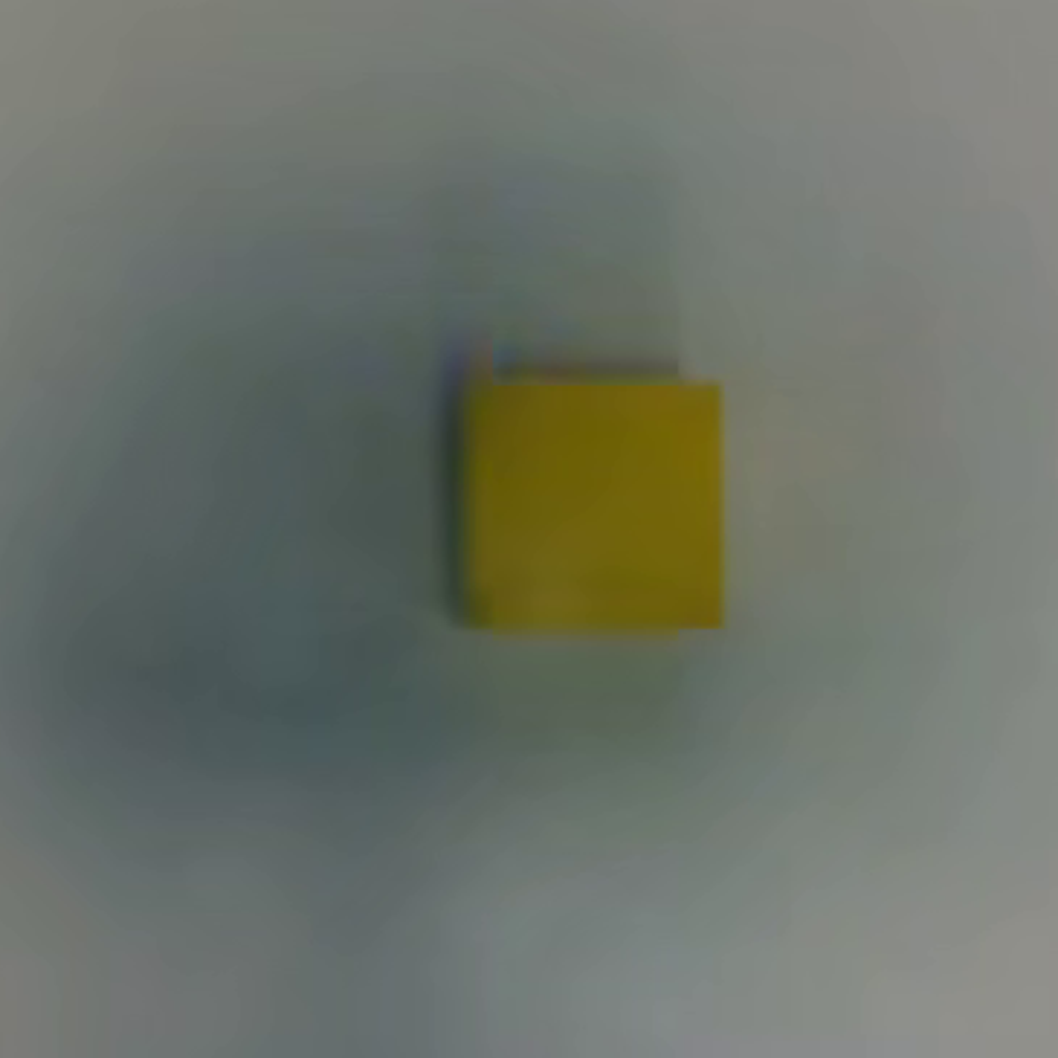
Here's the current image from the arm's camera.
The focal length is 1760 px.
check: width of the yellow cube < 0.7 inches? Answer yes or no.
No
